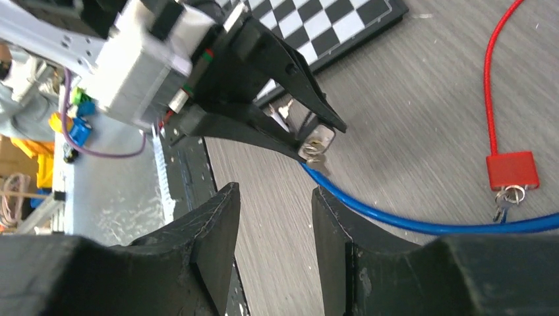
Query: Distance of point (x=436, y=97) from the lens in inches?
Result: About 12.4 in
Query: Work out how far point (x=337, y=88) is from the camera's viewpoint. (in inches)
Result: About 15.2 in
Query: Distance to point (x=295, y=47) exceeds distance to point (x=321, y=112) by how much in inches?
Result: About 7.9 in
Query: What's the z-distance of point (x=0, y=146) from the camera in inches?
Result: About 89.4 in
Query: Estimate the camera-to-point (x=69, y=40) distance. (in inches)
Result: About 15.9 in
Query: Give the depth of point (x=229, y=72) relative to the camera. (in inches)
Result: About 7.4 in
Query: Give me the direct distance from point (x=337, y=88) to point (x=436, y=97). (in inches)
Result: About 4.8 in
